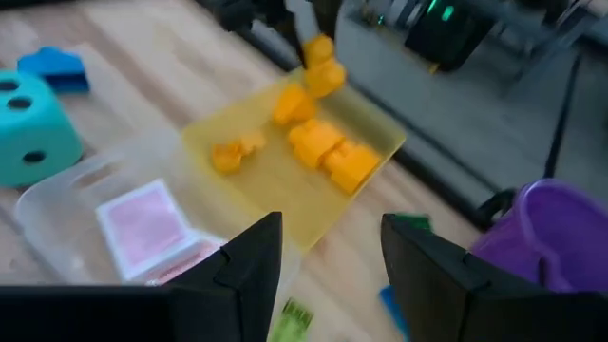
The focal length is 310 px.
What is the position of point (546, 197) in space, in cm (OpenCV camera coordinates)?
(29.0, 3.0, 36.7)

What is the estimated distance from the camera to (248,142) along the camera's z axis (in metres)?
0.393

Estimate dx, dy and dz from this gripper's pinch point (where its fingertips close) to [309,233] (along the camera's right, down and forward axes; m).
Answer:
(-0.005, 0.056, 0.271)

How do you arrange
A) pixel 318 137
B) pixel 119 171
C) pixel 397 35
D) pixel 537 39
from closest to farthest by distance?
pixel 119 171, pixel 318 137, pixel 537 39, pixel 397 35

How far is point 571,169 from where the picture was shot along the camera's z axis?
2.361 metres

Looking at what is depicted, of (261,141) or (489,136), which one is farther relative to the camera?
(489,136)

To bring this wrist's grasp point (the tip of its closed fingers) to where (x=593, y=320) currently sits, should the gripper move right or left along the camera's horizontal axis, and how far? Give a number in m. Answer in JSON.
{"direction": "right", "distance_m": 0.024}

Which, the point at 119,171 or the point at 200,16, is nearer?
the point at 119,171

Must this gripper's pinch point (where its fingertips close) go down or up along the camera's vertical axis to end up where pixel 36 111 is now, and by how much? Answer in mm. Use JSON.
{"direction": "up", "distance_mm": 73}

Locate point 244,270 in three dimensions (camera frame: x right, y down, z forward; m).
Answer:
(-0.013, 0.021, 0.065)

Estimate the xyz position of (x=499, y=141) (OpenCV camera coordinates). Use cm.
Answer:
(145.4, -23.3, 229.0)

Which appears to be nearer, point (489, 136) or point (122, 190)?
point (122, 190)

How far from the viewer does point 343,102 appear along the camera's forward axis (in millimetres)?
474

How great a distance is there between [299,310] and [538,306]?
28.9 centimetres

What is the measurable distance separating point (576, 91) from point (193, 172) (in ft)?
14.324

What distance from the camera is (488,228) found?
46.1 centimetres

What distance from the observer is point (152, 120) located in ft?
1.343

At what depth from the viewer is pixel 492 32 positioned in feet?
9.771

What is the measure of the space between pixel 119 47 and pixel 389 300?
52.5 cm

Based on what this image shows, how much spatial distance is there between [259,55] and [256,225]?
0.530 meters

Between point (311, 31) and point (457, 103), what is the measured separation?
245.1 centimetres

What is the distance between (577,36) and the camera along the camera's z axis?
224.4cm

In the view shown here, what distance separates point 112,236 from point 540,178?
2635 mm

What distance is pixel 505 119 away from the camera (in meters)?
2.512

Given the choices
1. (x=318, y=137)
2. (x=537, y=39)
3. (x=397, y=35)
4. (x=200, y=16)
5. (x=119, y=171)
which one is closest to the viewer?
(x=119, y=171)

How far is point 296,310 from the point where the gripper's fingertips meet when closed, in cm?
22.9

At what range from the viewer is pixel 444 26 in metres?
2.486
